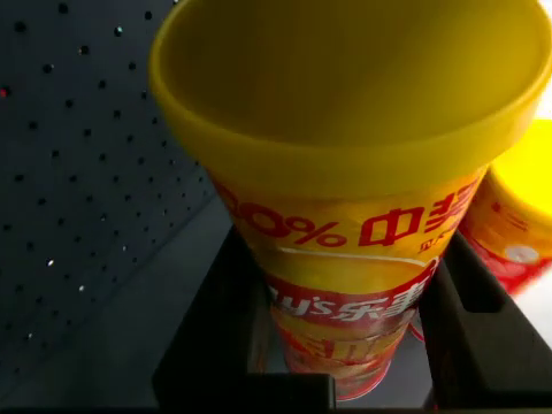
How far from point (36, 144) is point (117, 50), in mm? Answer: 82 mm.
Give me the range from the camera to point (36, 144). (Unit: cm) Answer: 25.8 cm.
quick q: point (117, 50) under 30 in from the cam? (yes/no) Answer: Yes.
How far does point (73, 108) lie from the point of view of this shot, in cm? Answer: 26.5 cm.
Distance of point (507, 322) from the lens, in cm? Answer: 7.1 cm.
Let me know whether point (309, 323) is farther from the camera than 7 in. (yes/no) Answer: No.
